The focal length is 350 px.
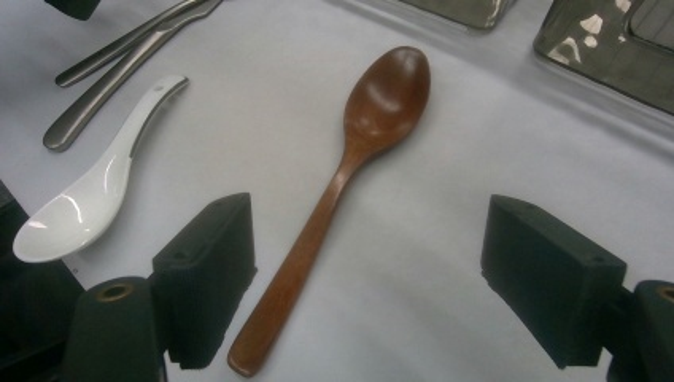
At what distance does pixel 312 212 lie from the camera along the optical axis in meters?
0.170

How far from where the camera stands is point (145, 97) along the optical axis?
8.22 inches

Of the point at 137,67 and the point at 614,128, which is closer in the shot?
the point at 614,128

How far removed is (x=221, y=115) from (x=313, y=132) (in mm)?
61

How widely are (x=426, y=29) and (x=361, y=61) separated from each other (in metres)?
0.048

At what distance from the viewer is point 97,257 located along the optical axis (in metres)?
0.181

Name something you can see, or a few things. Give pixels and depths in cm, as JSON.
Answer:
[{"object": "wooden spoon", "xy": [350, 150], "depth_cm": 17.7}]

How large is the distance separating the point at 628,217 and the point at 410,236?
0.099 metres

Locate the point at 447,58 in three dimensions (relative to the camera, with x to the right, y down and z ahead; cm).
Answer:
(6.7, -8.1, 20.9)

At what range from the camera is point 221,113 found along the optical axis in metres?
0.212

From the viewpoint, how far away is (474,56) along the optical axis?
8.15 inches

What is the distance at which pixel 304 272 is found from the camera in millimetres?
158

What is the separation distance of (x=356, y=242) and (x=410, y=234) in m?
0.026

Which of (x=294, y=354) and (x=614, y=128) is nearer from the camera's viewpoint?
(x=294, y=354)

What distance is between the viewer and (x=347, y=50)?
0.222 m

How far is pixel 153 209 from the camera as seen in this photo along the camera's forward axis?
189mm

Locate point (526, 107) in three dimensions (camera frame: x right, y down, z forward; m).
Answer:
(0.104, -0.046, 0.188)

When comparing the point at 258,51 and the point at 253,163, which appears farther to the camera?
the point at 258,51
